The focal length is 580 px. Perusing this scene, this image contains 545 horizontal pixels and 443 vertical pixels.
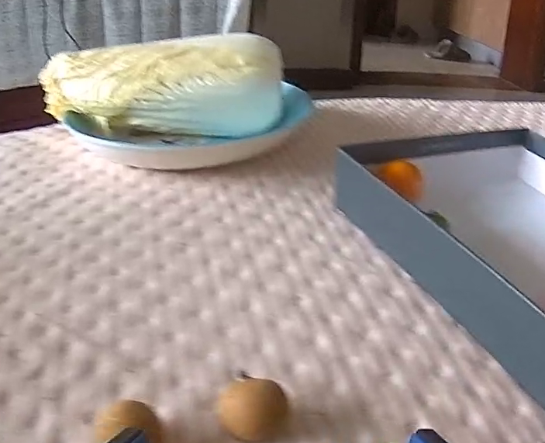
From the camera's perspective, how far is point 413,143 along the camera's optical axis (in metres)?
0.38

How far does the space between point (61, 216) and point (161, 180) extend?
0.08m

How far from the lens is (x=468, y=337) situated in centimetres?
26.5

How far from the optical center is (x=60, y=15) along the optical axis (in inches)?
60.90

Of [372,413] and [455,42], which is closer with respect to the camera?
[372,413]

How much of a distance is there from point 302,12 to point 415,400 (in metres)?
2.08

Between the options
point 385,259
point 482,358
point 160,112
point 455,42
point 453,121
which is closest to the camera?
point 482,358

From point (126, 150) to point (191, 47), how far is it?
10.5 cm

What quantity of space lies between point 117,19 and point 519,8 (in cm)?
190.8

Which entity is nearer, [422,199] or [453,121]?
[422,199]

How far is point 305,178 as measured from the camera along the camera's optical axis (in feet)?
1.36

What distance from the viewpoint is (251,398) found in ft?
0.67

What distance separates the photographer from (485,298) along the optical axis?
248 millimetres

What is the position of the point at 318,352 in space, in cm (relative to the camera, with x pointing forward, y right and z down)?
(25.3, 2.0, 5.8)

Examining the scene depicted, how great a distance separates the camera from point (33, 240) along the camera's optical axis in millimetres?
336

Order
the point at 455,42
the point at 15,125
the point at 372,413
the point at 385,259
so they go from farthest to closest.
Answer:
the point at 455,42 → the point at 15,125 → the point at 385,259 → the point at 372,413

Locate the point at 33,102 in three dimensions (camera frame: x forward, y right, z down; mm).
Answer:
(1650, -724, -381)

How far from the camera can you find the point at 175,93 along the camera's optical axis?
429 millimetres

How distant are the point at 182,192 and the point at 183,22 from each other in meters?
1.40

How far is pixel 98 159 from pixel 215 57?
121 mm

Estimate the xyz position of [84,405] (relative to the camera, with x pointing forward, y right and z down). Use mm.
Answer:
(221, -78, 74)

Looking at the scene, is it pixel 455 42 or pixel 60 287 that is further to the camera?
pixel 455 42

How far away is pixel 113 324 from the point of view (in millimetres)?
267
